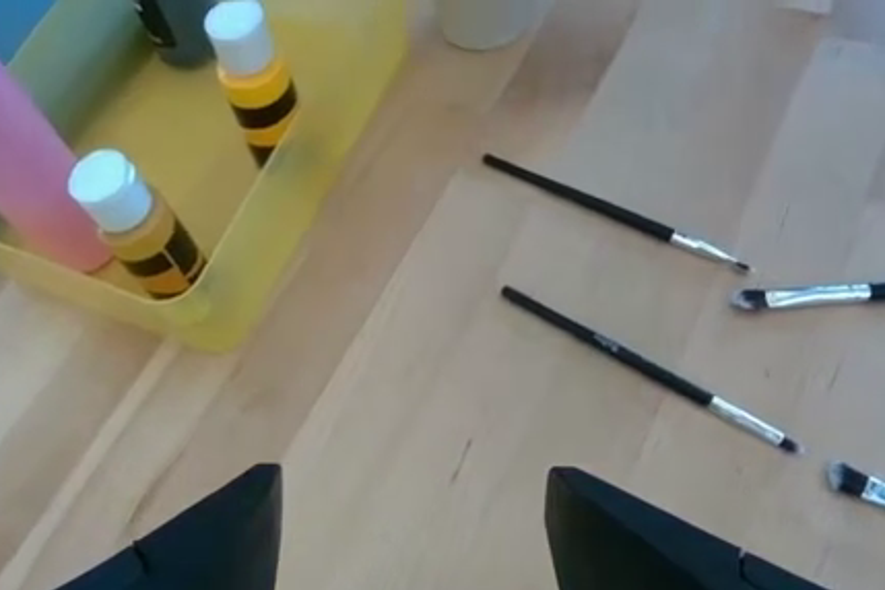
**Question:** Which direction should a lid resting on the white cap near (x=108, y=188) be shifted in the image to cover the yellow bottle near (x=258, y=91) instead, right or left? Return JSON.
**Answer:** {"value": "right"}

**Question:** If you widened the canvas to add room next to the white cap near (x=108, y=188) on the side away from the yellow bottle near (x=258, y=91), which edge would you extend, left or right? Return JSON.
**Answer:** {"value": "left"}

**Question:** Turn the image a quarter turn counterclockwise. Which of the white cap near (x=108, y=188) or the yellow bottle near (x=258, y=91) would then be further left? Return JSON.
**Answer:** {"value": "the yellow bottle"}

